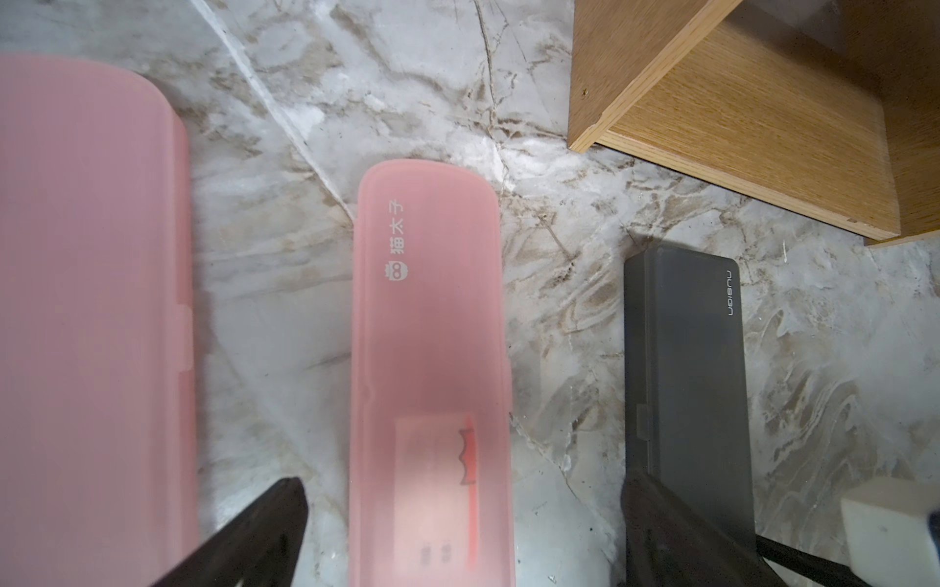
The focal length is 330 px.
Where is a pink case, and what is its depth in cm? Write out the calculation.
Position in the image: (432, 388)
Edge pixels: (353, 373), (509, 373)
Apparent size = 509 - 353 = 156 px
Real size: about 7.5 cm
Distance = focal length * real size / apparent size = 330 * 7.5 / 156 = 15.9 cm
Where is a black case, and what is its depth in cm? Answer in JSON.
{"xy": [687, 384], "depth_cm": 18.7}
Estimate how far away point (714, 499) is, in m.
0.184
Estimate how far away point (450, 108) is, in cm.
19.6
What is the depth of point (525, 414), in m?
0.184
